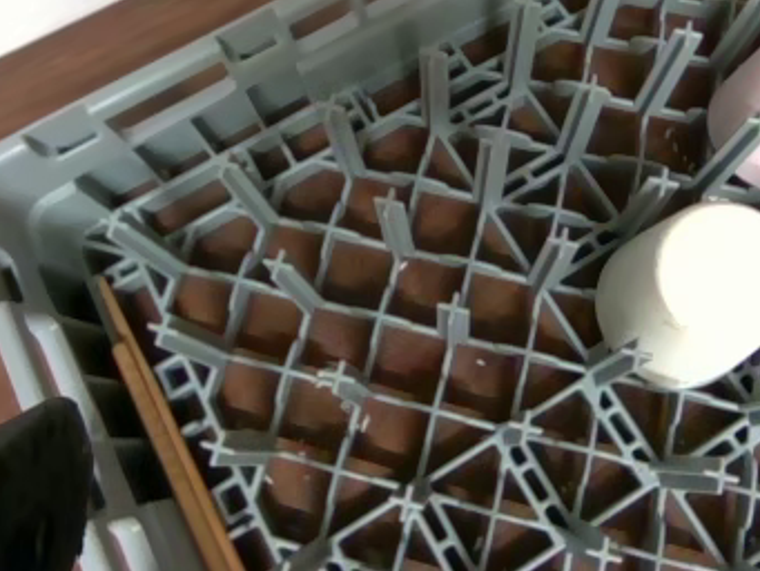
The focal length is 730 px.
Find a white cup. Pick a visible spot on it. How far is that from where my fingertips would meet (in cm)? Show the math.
Where the fingertips would meet: pixel (431, 458), depth ≈ 9.5 cm
White cup: pixel (698, 284), depth ≈ 27.9 cm
Forward = object depth - fingertip depth = 27.9 - 9.5 = 18.4 cm
Right of the fingertips ≈ 10.3 cm
Down from the fingertips ≈ 0.0 cm
Distance = √(forward² + right² + down²) = √(18.4² + 10.3² + 0.0²) = 21.1 cm
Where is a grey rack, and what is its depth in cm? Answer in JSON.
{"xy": [353, 188], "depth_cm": 39.9}
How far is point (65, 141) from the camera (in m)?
0.333
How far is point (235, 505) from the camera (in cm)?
34.6
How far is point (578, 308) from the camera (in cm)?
37.2
